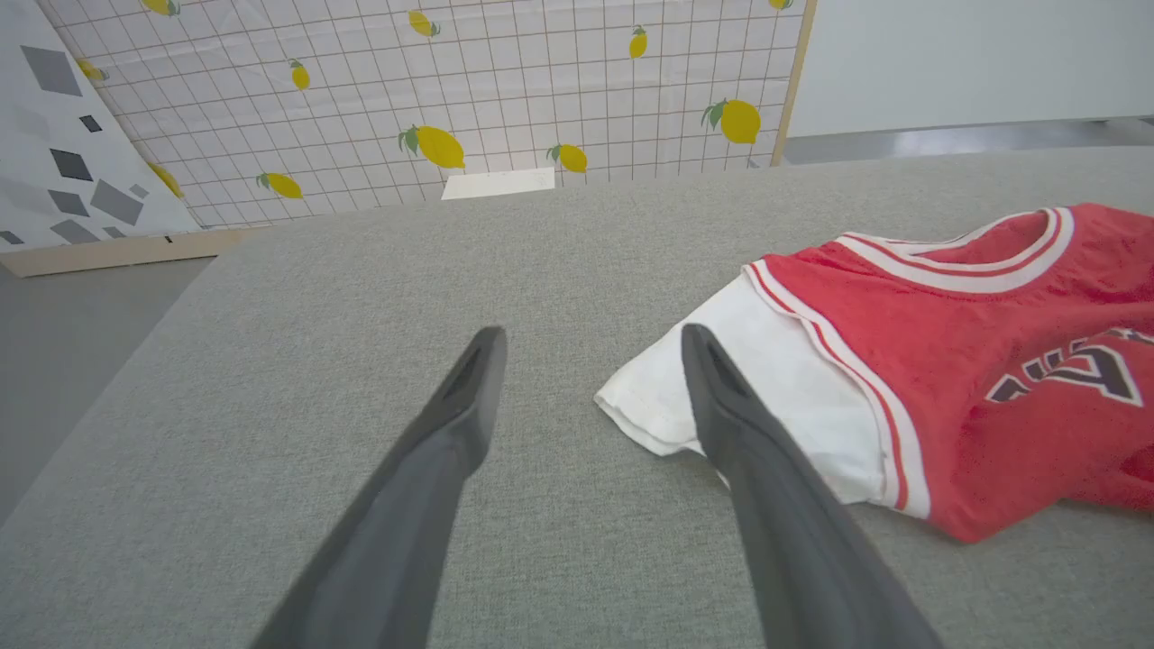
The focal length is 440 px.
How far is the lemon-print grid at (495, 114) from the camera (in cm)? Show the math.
True size ≈ 126.9 cm
Edge pixels: (113, 114), (782, 114)
Size in the image = 782 - 113 = 669 px
Distance from the camera = focal length × true size / size in the image = 440 × 126.9 / 669 = 83.5 cm
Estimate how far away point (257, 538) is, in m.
0.192
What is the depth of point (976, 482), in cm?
16.7
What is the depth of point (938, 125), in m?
1.092
